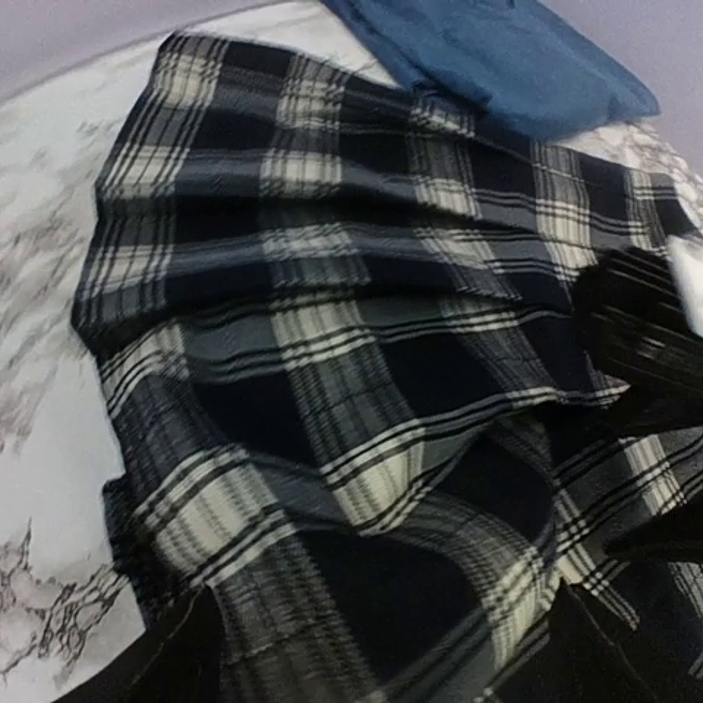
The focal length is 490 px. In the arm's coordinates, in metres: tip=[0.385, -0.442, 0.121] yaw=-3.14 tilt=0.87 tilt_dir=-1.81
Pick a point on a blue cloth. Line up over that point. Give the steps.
Blue cloth: pixel (504, 59)
Spot straight below the gripper: (316, 589)
Error right in the picture ≈ 0.133 m
Error up in the picture ≈ 0.380 m
Picture right, in the arm's axes = (cos(yaw), sin(yaw)) = (cos(-3.14), sin(-3.14)) = (-1.000, -0.002)
Picture up, in the arm's axes = (-sin(yaw), cos(yaw)) = (0.002, -1.000)
Move = error right * picture right + error up * picture up = 0.133 * (-1.000, -0.002) + 0.380 * (0.002, -1.000) = (-0.132, -0.380) m
Goal = tip + move = (0.385, -0.442) + (-0.132, -0.380) = (0.253, -0.822) m
Length of the move = sqrt((-0.132)^2 + (-0.380)^2) = 0.402 m
Lined up to begin with (within 0.02 m)? 0.402 >= 0.02, so no
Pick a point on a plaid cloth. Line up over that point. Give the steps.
Plaid cloth: pixel (321, 314)
Spot straight below the gripper: (316, 589)
Error right in the picture ≈ -0.005 m
Error up in the picture ≈ 0.113 m
Picture right, in the arm's axes = (cos(yaw), sin(yaw)) = (cos(-3.14), sin(-3.14)) = (-1.000, -0.002)
Picture up, in the arm's axes = (-sin(yaw), cos(yaw)) = (0.002, -1.000)
Move = error right * picture right + error up * picture up = -0.005 * (-1.000, -0.002) + 0.113 * (0.002, -1.000) = (0.005, -0.113) m
Goal = tip + move = (0.385, -0.442) + (0.005, -0.113) = (0.390, -0.555) m
Length of the move = sqrt(0.005^2 + (-0.113)^2) = 0.113 m
Lined up to begin with (within 0.02 m)? 0.113 >= 0.02, so no
